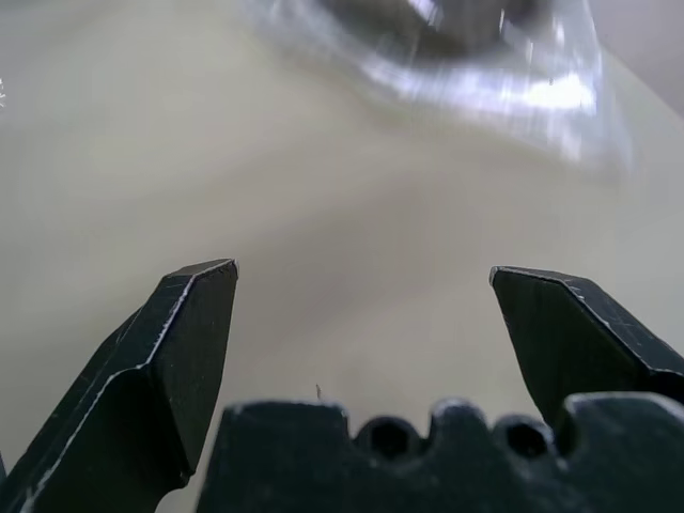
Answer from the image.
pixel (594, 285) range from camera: 7.5 cm
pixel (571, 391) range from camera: 7.2 cm
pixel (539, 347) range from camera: 8.3 cm
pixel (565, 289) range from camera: 7.5 cm
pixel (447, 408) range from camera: 6.1 cm
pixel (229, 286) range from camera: 9.7 cm
